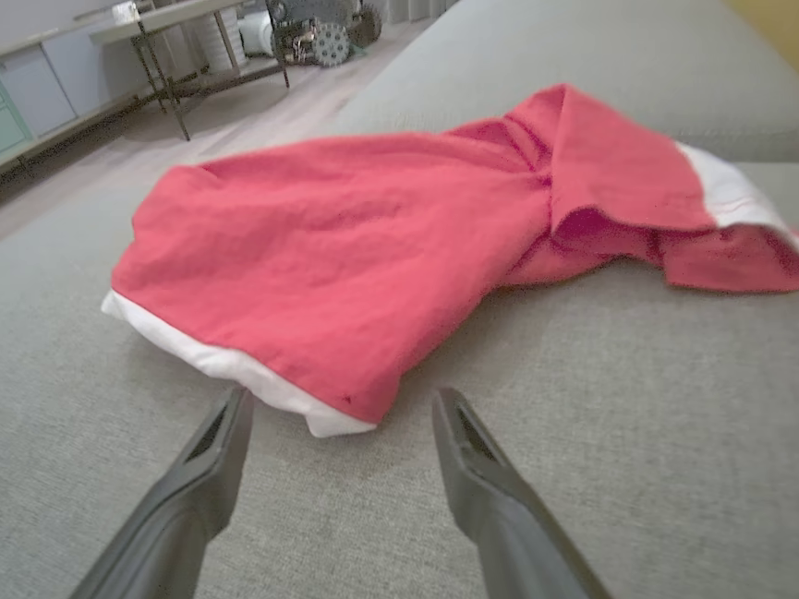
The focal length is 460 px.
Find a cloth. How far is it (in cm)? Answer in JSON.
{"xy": [320, 251], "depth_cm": 20.1}
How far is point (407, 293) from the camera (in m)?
0.177
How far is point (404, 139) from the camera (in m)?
0.240
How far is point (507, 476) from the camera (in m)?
0.084
